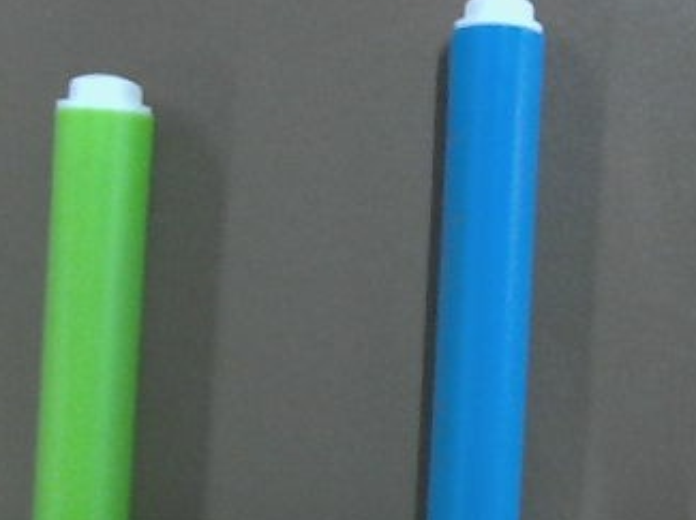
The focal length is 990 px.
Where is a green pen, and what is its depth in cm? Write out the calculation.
Pixel: (93, 384)
Edge pixels: (42, 386), (136, 392)
Size in pixels = sqrt((136 - 42)^2 + (392 - 386)^2) = 94 px
Actual size: about 1.5 cm
Distance from the camera = focal length * actual size / size in pixels = 990 * 1.5 / 94 = 15.8 cm
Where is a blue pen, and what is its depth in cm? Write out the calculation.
Pixel: (491, 319)
Edge pixels: (436, 346), (528, 351)
Size in pixels = sqrt((528 - 436)^2 + (351 - 346)^2) = 92 px
Actual size: about 1.5 cm
Distance from the camera = focal length * actual size / size in pixels = 990 * 1.5 / 92 = 16.1 cm
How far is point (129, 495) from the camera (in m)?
0.17
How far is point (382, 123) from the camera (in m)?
0.18
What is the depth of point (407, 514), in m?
0.17
